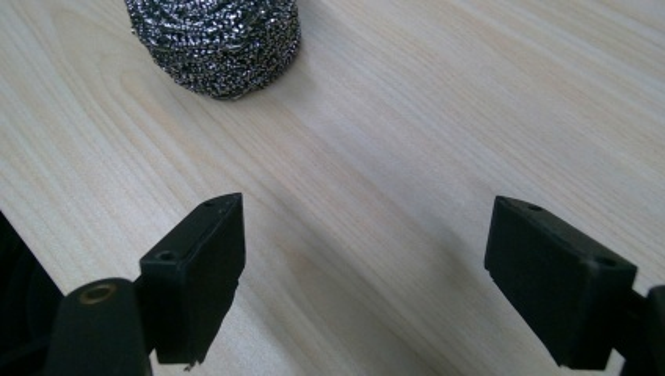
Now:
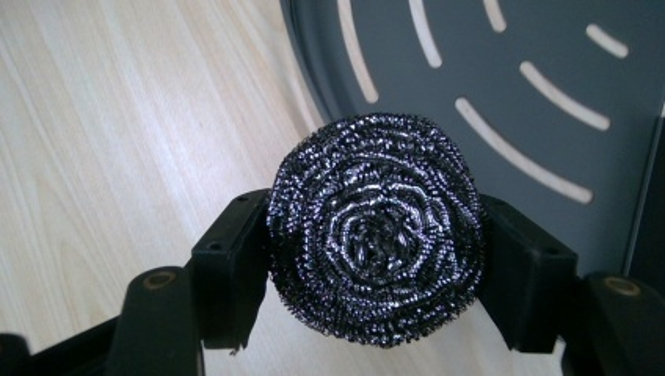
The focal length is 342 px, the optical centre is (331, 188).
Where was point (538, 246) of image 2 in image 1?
on the gripper
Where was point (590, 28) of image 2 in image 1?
out of view
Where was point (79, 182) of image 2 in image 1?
out of view
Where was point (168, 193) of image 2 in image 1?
out of view
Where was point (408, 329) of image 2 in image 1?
on the gripper
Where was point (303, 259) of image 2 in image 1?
moved
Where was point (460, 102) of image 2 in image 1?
out of view
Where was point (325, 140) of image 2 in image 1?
moved
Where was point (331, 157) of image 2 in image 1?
moved
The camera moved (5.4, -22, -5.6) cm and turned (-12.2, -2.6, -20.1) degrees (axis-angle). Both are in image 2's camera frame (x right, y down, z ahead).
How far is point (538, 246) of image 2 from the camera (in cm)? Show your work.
In image 1: it moves with the camera, so can't triangulate
Depth by eye: about 6.6 cm
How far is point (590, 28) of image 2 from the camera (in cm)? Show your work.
In image 1: out of view, so can't triangulate
Depth by eye: about 18.1 cm
